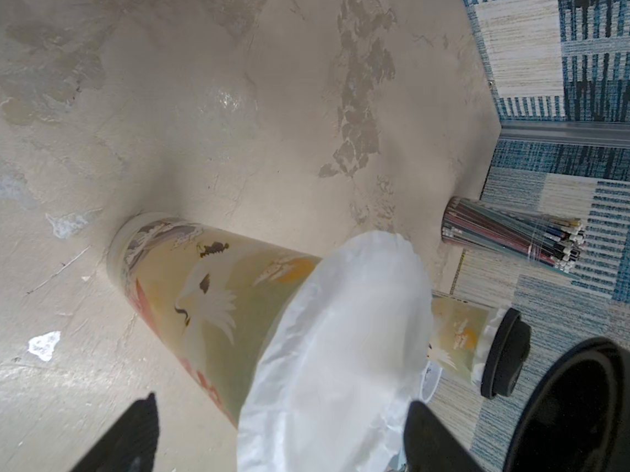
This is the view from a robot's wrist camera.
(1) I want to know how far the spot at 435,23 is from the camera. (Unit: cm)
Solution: ~49.1 cm.
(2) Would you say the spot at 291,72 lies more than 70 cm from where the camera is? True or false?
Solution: False.
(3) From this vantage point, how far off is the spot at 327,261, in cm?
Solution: ~12.1 cm.
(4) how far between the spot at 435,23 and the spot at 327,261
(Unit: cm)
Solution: ~48.4 cm.
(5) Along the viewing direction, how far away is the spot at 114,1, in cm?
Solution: ~19.6 cm.
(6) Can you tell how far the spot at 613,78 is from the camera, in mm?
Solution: ~652 mm.
